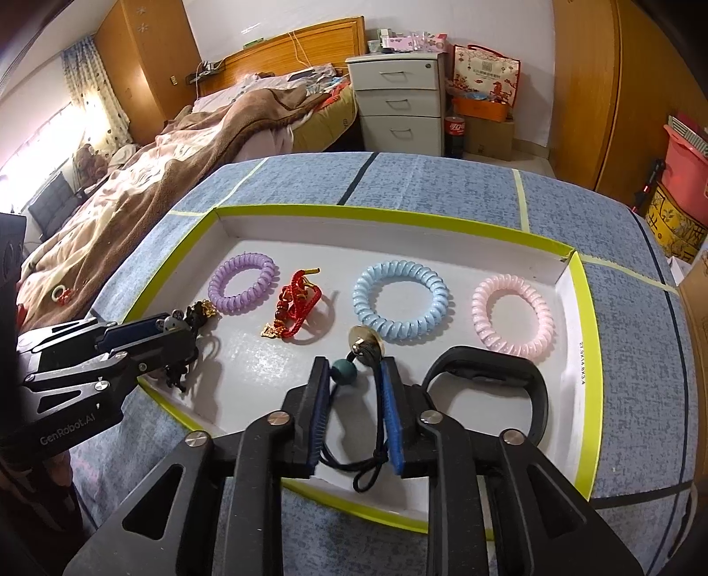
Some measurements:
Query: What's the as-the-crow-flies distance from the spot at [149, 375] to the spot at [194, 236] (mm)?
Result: 116
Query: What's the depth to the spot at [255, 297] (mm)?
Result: 170
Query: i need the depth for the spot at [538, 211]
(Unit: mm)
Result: 181
